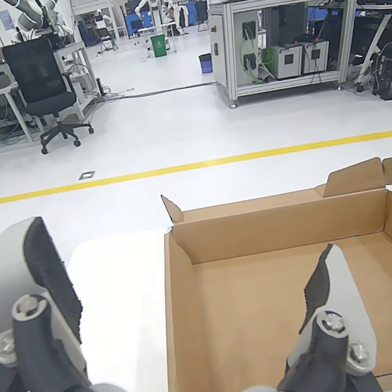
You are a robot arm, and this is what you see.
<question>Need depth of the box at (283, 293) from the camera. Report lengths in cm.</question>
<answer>33.9 cm</answer>
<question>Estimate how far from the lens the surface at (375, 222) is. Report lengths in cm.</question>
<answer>40.0 cm</answer>
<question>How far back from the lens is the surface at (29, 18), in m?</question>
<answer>3.230 m</answer>
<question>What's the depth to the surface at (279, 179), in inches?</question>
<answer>74.3 in</answer>
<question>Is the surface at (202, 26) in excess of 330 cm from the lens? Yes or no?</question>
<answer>Yes</answer>
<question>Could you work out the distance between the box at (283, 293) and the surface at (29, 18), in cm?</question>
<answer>418.5 cm</answer>
